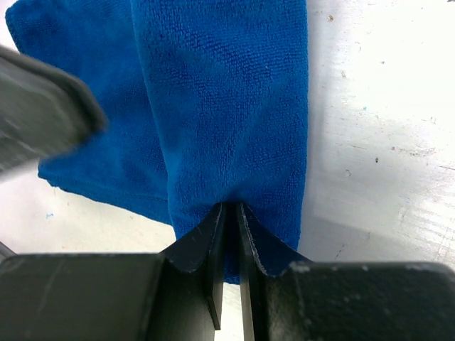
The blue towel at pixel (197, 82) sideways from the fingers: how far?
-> left by 1.4 centimetres
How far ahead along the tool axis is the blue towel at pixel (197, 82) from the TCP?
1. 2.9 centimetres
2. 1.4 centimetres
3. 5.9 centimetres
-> 1.
